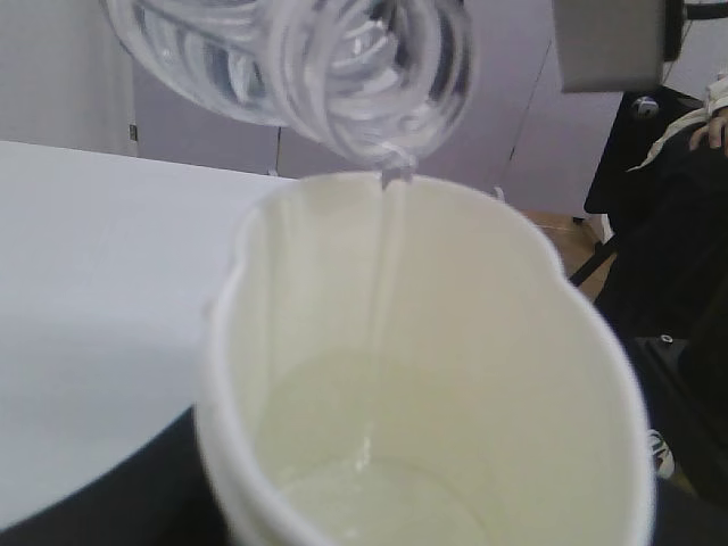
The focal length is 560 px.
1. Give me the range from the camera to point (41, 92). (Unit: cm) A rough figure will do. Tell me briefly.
Point (41, 92) lies at roughly 102 centimeters from the camera.
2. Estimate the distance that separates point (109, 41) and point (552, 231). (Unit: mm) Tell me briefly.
Straight-line distance, point (109, 41) to point (552, 231): 1547 millimeters.
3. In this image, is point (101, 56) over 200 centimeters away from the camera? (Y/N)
N
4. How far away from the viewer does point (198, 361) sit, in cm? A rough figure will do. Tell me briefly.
Measured from the camera, point (198, 361) is 29 centimeters away.
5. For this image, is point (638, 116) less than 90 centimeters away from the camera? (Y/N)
N
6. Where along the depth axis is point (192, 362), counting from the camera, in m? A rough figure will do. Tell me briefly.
Point (192, 362) sits 0.29 meters from the camera.
